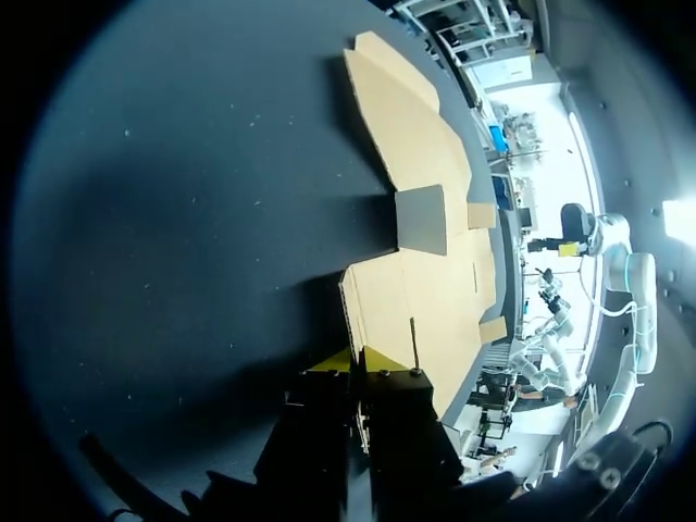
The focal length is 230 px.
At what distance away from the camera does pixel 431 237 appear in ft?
0.426

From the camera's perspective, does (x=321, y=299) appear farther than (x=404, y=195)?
No

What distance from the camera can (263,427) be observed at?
73mm

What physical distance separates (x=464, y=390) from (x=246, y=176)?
355 mm

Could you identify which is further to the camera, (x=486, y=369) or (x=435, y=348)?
(x=486, y=369)

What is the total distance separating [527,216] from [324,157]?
4.603 meters

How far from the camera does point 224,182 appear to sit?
70mm

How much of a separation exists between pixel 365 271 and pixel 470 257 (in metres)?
0.205

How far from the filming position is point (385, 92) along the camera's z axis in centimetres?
15.2

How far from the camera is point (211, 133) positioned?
0.064 m

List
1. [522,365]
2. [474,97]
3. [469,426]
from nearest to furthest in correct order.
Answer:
[474,97] → [522,365] → [469,426]

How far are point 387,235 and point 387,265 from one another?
0.063ft

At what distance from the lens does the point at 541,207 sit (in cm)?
324.5

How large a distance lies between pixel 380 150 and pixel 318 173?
5.9 cm

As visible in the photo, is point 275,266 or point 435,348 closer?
point 275,266

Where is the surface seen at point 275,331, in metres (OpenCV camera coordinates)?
(-0.033, 0.025, 0.084)

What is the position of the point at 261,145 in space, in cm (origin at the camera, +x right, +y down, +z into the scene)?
(-4.1, -5.3, 8.1)

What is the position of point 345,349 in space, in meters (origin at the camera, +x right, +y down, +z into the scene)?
(-0.006, 0.040, 0.109)

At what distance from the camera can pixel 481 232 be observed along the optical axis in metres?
0.325

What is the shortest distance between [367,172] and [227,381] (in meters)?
0.131

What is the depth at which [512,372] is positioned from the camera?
58.63 inches

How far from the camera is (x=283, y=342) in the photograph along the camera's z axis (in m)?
0.086

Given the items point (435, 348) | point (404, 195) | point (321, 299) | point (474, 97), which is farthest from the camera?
point (474, 97)
